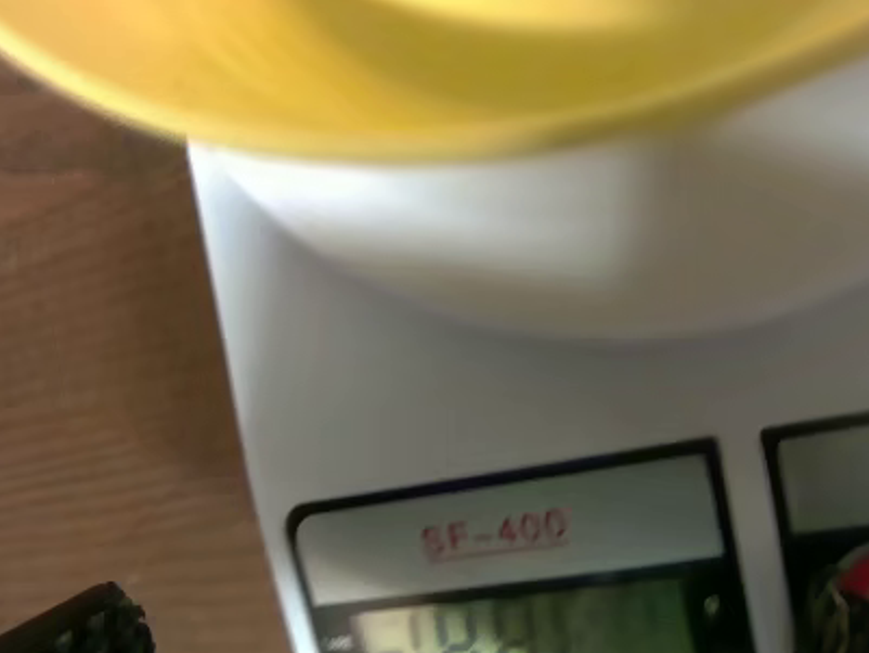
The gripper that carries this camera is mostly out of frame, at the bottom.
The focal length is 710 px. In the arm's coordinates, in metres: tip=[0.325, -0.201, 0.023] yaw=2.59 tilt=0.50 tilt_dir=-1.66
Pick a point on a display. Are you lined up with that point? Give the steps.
Display: at (532, 641)
Going straight down, the gripper lands at: (486, 604)
Gap right in the picture ≈ 0.007 m
Gap up in the picture ≈ -0.005 m
Picture right, in the arm's axes = (cos(yaw), sin(yaw)) = (cos(2.59), sin(2.59)) = (-0.852, 0.524)
Picture up, in the arm's axes = (-sin(yaw), cos(yaw)) = (-0.524, -0.852)
Move = gap right * picture right + gap up * picture up = 0.007 * (-0.852, 0.524) + (-0.005) * (-0.524, -0.852) = (-0.003, 0.008) m
New position = tip + move = (0.325, -0.201) + (-0.003, 0.008) = (0.322, -0.193) m
Distance to move = sqrt((-0.003)^2 + 0.008^2) = 0.009 m
Lined up (within 0.02 m)? 0.009 < 0.02, so yes
